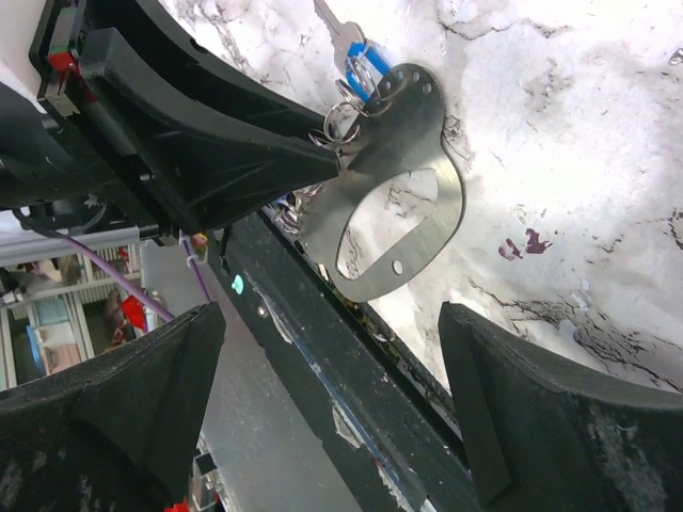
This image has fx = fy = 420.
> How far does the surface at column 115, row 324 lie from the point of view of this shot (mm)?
roughly 2514 mm
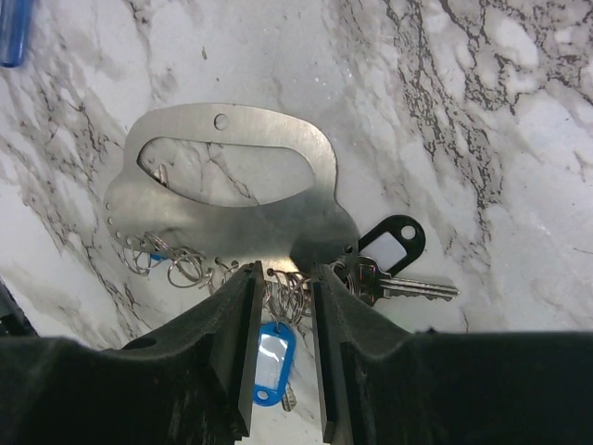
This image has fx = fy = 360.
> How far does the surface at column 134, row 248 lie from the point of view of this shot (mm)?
roughly 215 mm
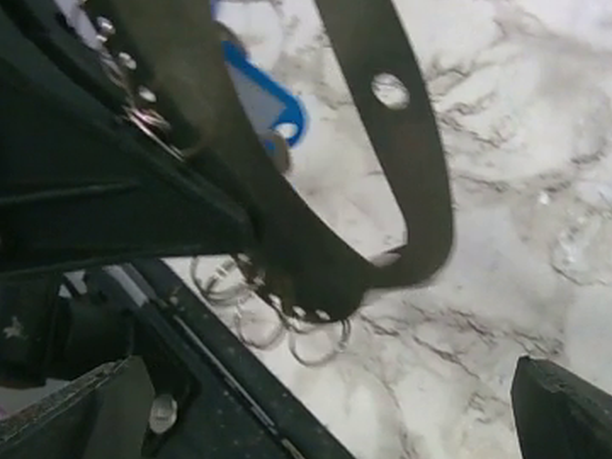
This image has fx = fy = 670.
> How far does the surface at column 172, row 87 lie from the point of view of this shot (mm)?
roughly 187 mm
